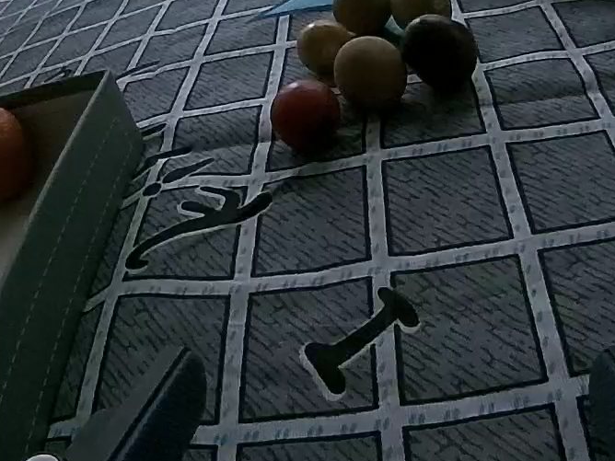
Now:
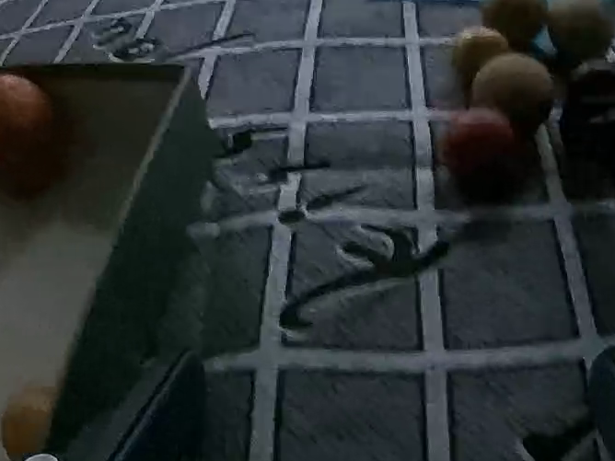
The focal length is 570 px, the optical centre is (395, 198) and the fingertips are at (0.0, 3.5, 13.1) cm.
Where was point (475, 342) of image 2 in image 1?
[278, 269]
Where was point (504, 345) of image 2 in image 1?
[304, 270]
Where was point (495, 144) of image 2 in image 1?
[307, 108]
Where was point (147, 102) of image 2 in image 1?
[75, 108]
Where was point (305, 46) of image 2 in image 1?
[192, 64]
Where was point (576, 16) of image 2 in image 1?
out of view
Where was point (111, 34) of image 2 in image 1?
[56, 79]
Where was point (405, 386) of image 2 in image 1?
[213, 305]
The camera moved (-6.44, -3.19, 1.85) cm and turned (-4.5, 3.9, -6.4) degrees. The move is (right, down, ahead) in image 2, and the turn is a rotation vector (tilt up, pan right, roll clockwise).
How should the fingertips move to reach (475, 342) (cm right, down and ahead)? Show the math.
In image 1: (278, 269)
Lens distortion: small
With the camera's turn undone = (278, 269) rotated by (4.5, -3.9, 6.4) degrees = (233, 209)
Shift in x = 233 - 475 = -242 px
Pixels from centre = 233 - 395 = -162 px
Depth = (focal length × move right - pixels from centre × move ahead) / shift = (570 × (-6.44) - (-162) × 1.85) / (-242) = (-3670.8 - (-299.7)) / (-242) = -3371.1 / (-242) = 13.9 cm
Right of the camera = (x - centre x) × depth / focal length = (475 - 395) × 13.9 / 570 = 2.0 cm
Down from the camera = (y - centre y) × depth / focal length = (342 - 198) × 13.9 / 570 = 3.5 cm
Offset = (right, down, depth) - fingertips = (2.0, 3.5, 13.9) - (0.0, 3.5, 13.1) = (2.0, 0.0, 0.8) cm
Is that point where the fingertips would close? maybe
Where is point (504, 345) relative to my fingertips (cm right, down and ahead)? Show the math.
In image 1: (304, 270)
Lens distortion: small
With the camera's turn undone = (304, 270) rotated by (4.5, -3.9, 6.4) degrees = (259, 213)
Shift in x = 259 - 504 = -245 px
Pixels from centre = 259 - 395 = -136 px
Depth = (focal length × move right - pixels from centre × move ahead) / shift = (570 × (-6.44) - (-136) × 1.85) / (-245) = (-3670.8 - (-251.6)) / (-245) = -3419.2 / (-245) = 14.0 cm
Right of the camera ≈ 2.8 cm
Down from the camera ≈ 3.7 cm
Offset = (right, down, depth) - fingertips = (2.8, 3.7, 14.0) - (0.0, 3.5, 13.1) = (2.8, 0.2, 0.9) cm
Is that point where the fingertips would close? maybe
